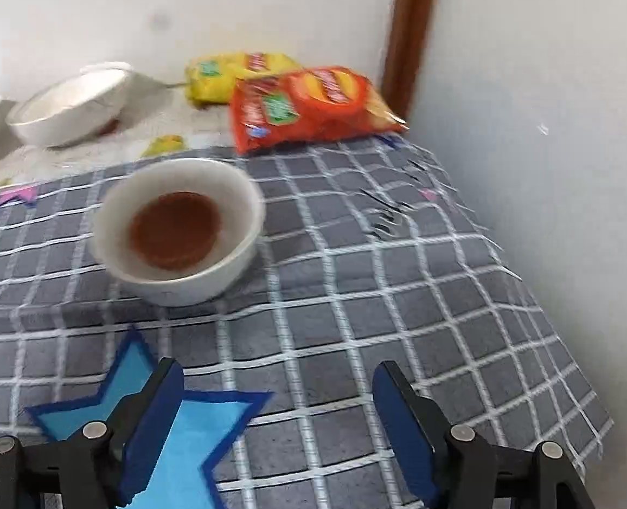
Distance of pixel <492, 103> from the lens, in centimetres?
38.1 centimeters.
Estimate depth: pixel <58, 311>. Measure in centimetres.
19.9 centimeters.
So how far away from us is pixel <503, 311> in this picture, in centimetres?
24.7 centimeters.
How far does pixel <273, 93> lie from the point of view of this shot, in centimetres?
34.1 centimeters.
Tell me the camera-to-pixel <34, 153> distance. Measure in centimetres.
33.9 centimeters.
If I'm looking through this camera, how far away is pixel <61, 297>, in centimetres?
21.5 centimeters.
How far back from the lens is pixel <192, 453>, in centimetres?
16.3 centimeters.
